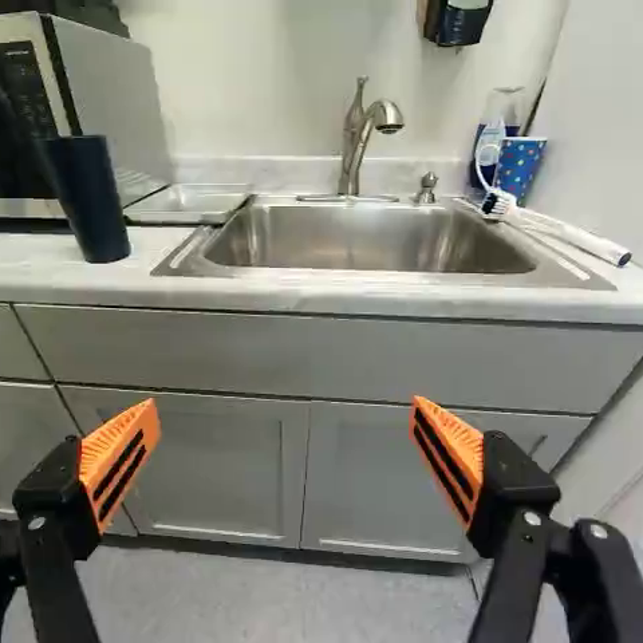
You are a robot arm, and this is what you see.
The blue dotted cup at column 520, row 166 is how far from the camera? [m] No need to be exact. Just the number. 0.69
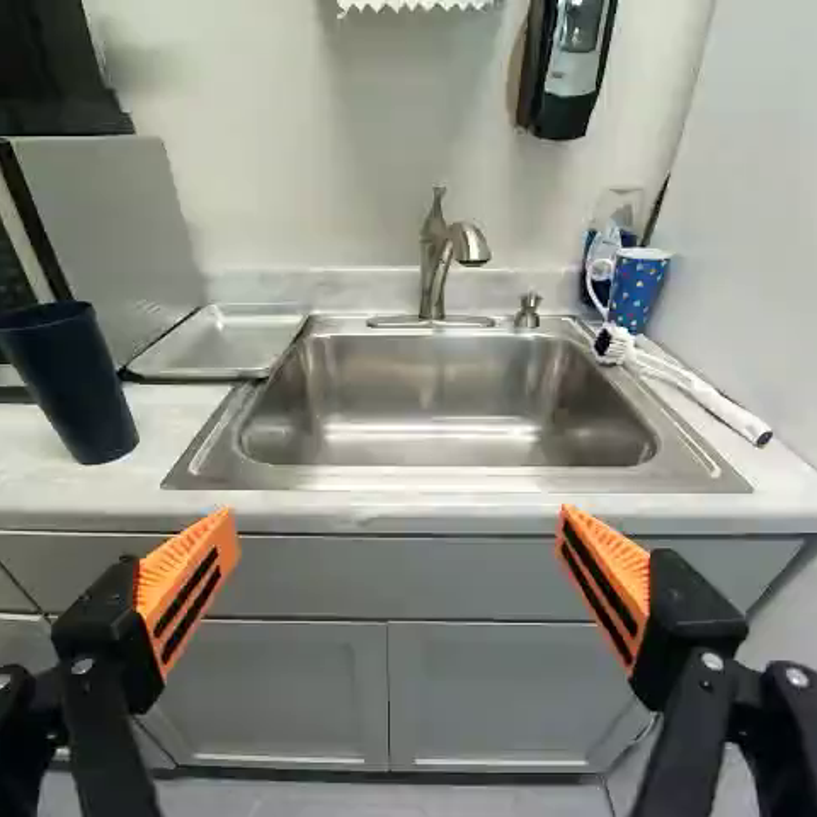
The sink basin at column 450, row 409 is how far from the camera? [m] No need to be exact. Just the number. 0.86
